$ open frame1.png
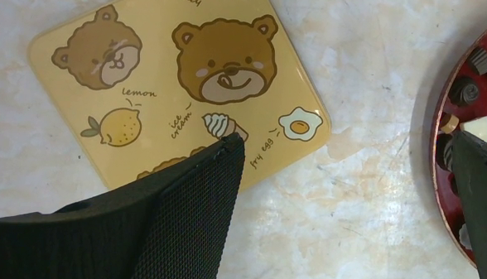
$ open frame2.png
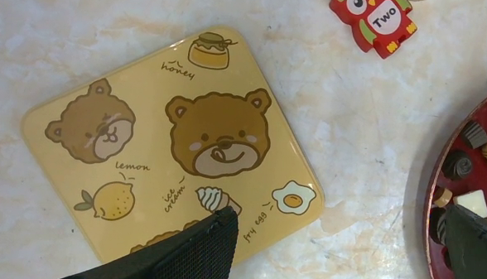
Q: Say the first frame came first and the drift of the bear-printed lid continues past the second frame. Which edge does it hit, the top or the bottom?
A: the bottom
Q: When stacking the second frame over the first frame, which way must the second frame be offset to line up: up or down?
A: up
